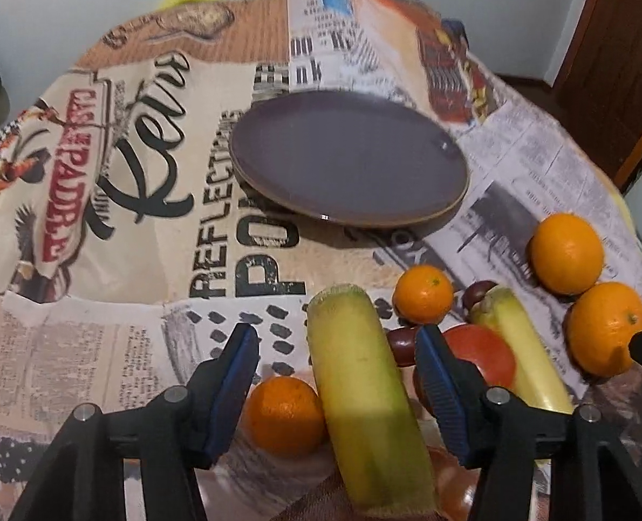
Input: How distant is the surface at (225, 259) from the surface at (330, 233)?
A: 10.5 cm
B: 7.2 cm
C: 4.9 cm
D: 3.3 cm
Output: B
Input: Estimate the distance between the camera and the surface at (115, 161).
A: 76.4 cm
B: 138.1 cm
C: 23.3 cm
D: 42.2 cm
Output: C
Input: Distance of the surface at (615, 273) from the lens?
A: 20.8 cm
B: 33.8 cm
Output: A
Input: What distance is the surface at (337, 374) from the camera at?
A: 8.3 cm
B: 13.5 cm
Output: B
